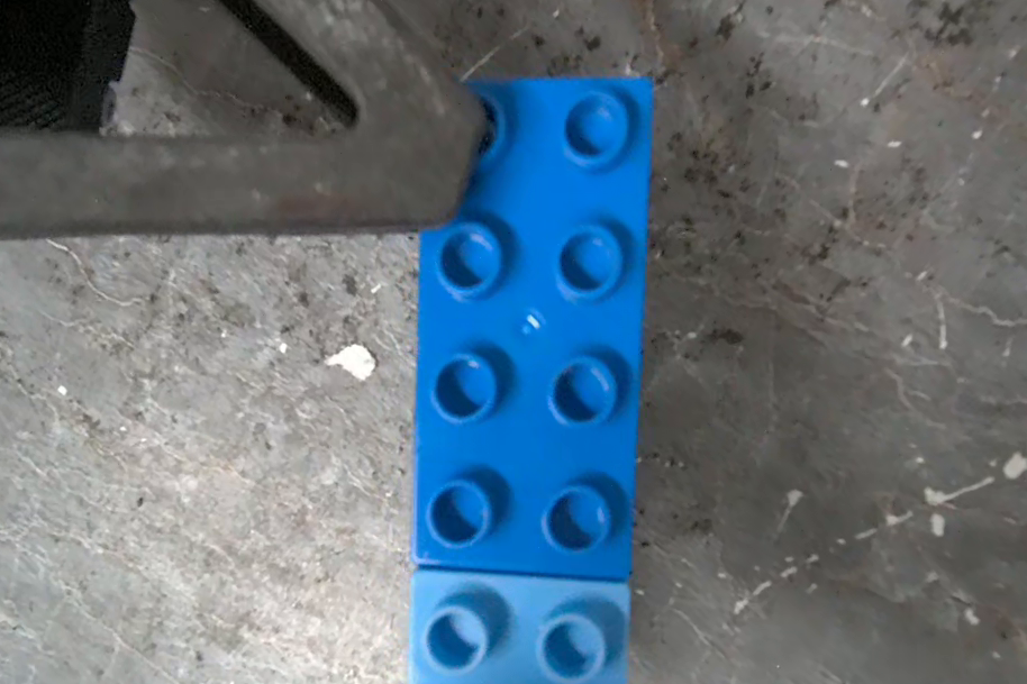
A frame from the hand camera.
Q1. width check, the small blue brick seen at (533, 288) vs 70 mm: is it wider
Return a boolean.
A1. false

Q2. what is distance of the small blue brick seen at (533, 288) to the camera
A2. roughly 105 mm

